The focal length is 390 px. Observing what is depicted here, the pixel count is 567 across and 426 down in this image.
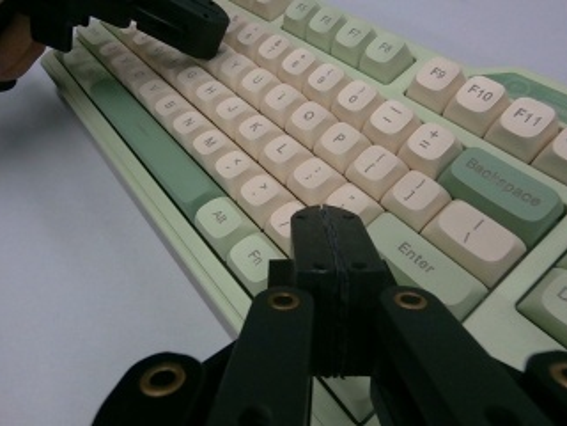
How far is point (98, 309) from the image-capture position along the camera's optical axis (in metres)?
0.17

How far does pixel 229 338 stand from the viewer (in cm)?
15.0

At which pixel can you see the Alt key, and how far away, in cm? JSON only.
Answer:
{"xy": [218, 220], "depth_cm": 14.7}

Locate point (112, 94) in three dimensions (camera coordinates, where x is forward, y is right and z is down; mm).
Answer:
(208, -92, -64)

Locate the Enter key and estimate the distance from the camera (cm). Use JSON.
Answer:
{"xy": [419, 258], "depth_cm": 12.1}

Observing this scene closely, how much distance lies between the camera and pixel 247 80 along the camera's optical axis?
0.18 m

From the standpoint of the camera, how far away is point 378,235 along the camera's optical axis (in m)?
0.13

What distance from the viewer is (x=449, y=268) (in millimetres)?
117

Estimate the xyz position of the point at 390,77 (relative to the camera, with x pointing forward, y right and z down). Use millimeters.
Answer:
(167, 47, -59)

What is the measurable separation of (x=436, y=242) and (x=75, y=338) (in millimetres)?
150

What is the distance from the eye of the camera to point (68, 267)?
184mm

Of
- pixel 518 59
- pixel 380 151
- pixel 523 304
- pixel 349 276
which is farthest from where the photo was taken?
pixel 518 59

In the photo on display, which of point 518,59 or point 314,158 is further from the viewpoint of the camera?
point 518,59

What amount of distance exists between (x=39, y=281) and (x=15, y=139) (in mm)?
120

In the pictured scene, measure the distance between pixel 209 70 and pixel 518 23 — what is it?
0.17m

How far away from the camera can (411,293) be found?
6.7 cm

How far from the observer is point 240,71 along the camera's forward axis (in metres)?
0.19

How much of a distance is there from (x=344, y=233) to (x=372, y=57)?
112 mm

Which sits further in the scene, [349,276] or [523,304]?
[523,304]
